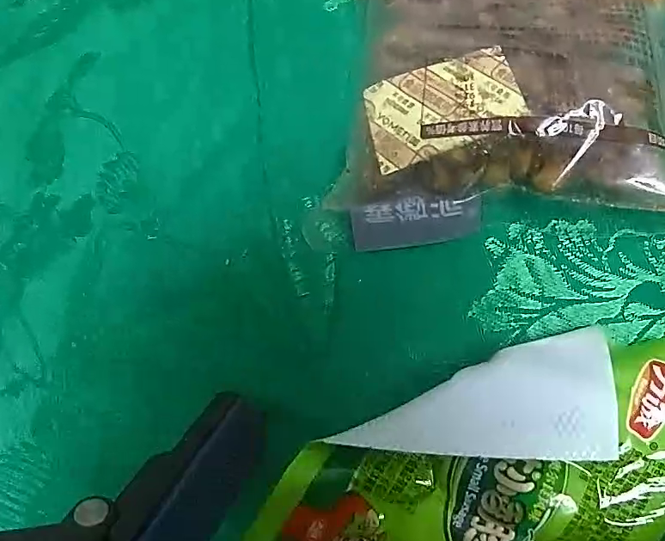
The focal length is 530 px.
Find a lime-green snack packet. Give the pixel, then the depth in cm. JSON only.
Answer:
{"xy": [475, 531], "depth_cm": 8.9}

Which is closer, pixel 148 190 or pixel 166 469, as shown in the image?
pixel 166 469

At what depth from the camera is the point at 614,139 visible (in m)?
0.105

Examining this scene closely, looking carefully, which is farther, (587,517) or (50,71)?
(50,71)

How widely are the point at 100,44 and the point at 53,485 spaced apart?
15.8 cm

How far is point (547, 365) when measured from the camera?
0.097 m

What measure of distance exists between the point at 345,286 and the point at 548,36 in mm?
82

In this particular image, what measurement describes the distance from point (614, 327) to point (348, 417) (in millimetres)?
64

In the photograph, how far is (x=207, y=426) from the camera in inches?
4.08

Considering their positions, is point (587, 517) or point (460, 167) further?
point (460, 167)

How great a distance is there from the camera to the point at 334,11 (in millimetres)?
158

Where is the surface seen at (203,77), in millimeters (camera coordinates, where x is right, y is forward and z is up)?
(-45, 163, 61)

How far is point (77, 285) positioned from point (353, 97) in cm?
10.0

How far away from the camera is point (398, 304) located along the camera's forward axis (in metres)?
0.122

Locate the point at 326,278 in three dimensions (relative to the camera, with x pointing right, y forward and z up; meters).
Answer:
(-0.002, 0.129, -0.002)

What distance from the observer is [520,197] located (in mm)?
122

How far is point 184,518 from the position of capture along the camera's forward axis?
0.086m

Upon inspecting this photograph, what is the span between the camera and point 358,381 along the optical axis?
4.70 inches
